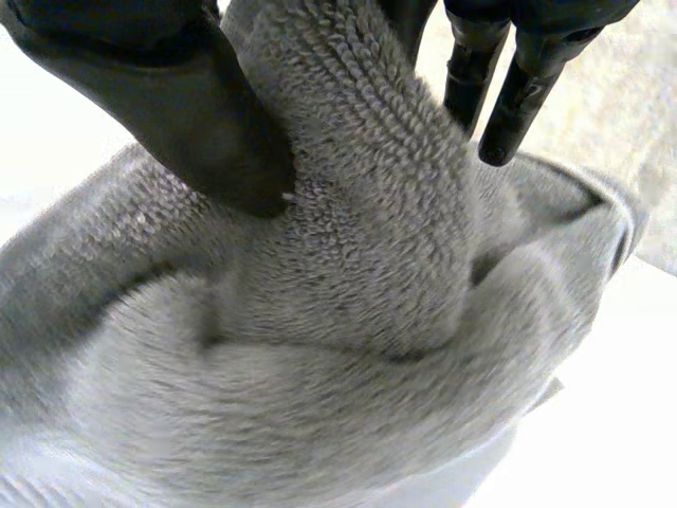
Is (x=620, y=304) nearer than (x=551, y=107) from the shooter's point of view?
Yes

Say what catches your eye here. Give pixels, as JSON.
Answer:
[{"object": "towel", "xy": [360, 349]}]

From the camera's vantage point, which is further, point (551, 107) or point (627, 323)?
point (551, 107)

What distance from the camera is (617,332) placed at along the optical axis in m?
0.41

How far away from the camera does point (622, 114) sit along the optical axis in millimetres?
595

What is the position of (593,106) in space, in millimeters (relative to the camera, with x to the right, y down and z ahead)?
(389, -217, 620)

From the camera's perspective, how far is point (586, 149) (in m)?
0.64

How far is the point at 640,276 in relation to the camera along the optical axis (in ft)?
1.80

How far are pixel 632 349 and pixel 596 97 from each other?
16.17 inches

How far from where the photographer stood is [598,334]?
395 mm

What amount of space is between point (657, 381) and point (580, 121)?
0.43 meters

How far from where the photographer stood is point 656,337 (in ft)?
1.38

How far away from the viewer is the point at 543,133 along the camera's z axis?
2.236 feet

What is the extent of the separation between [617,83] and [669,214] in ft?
0.66

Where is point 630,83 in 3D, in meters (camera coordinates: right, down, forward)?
(0.418, -0.236, 0.582)

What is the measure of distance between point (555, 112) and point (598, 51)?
0.319 feet

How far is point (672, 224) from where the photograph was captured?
1.876 ft
